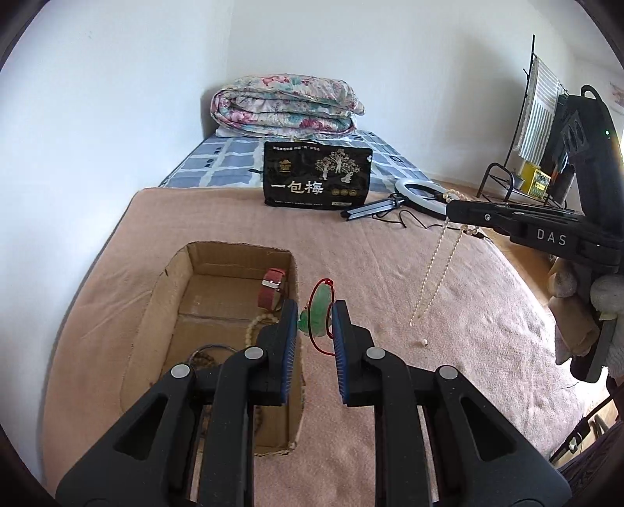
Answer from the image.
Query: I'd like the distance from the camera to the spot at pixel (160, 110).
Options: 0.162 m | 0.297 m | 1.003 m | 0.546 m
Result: 0.546 m
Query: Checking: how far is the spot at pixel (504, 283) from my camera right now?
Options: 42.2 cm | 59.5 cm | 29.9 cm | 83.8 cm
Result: 42.2 cm
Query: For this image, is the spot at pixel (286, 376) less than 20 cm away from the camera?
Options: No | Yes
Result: Yes
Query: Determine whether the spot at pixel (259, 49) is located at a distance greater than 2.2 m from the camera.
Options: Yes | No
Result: No
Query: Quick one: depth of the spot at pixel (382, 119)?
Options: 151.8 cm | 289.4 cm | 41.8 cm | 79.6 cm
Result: 151.8 cm
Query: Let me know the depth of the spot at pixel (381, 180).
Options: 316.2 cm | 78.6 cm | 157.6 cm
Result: 78.6 cm
